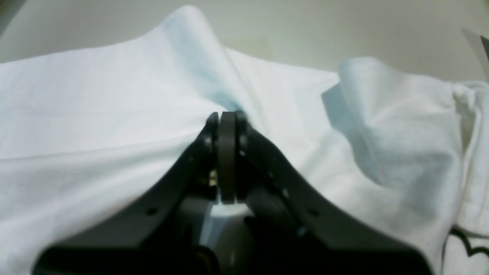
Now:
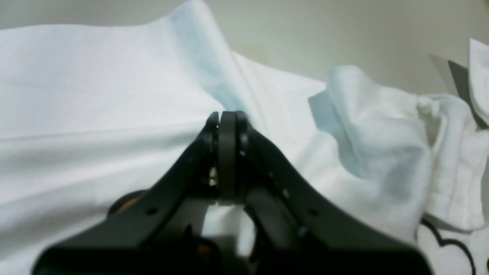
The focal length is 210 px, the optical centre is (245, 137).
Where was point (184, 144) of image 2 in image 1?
hidden
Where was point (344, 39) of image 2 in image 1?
[358, 29]
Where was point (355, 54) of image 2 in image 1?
[372, 45]
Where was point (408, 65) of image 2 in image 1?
[437, 47]
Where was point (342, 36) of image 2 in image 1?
[355, 26]
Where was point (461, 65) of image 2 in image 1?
out of view
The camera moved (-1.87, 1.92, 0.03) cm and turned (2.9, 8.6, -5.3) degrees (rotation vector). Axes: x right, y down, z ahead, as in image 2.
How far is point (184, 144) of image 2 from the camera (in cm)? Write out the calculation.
In image 1: hidden, so can't triangulate
Depth by eye ≈ 15.0 cm
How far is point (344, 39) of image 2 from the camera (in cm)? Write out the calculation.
In image 1: (358, 29)
Lens distortion: small
Without the rotation = (358, 29) rotated by (-2.9, -8.6, 5.3) degrees = (326, 57)
Disparity in x = 326 - 344 = -18 px
Pixels from centre = 326 - 245 = 81 px
Depth = (focal length · move right - pixels from centre · move ahead) / disparity = (210 · (-1.87) - 81 · 0.03) / (-18) = (-392.7 - 2.43) / (-18) = -395.13 / (-18) = 22.0 cm
